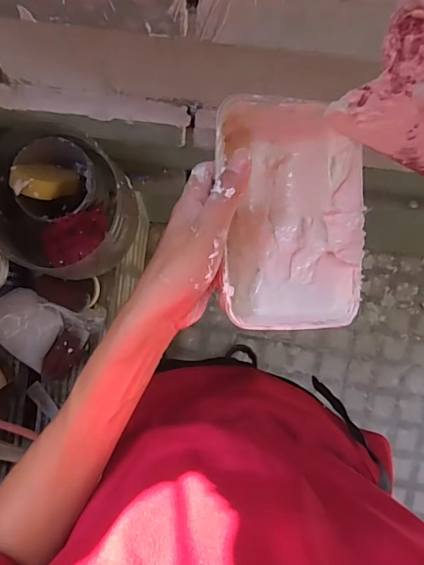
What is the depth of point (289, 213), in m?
0.30
